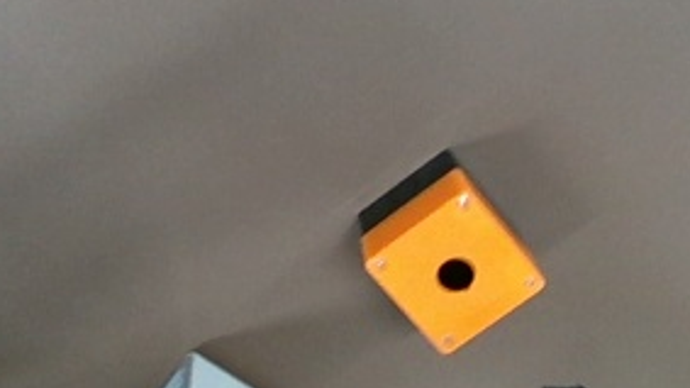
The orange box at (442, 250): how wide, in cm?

around 7.7 centimeters

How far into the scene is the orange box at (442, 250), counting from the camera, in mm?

around 525 millimeters

